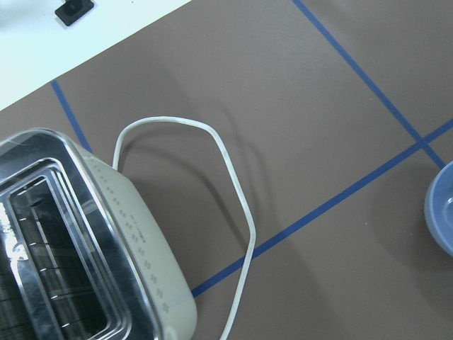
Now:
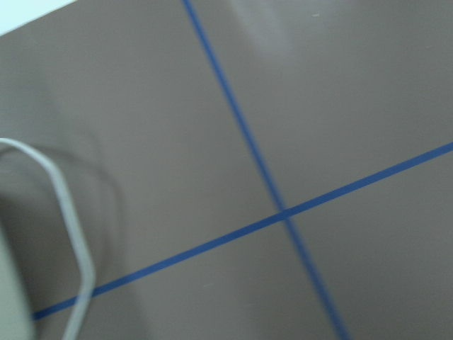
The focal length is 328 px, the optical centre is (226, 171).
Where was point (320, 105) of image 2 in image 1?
[448, 41]
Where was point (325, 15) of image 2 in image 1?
out of view
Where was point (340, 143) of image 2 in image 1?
out of view
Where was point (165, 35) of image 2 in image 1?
[296, 13]
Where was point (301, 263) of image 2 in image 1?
out of view
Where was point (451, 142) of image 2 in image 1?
out of view
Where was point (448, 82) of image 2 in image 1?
out of view
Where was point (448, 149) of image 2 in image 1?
out of view
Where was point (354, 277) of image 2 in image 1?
out of view
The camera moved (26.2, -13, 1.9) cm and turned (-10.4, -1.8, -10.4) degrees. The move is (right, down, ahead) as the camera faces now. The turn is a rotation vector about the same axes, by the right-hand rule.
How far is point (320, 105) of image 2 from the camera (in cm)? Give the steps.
Match in image 1: (448, 41)
Lens distortion: small
Without the rotation = (448, 41) rotated by (10.4, 1.8, 10.4) degrees = (511, 12)
Disparity in x = 511 - 320 = 191 px
Pixels from centre = 511 - 226 = 285 px
Depth = (focal length * move right - pixels from centre * move ahead) / disparity = (328 * 26.2 - 285 * 1.9) / 191 = (8593.6 - 541.5) / 191 = 8052.1 / 191 = 42.2 cm
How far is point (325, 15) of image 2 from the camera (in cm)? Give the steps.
Match in image 1: out of view, so can't triangulate
Estimated depth ≈ 43.4 cm
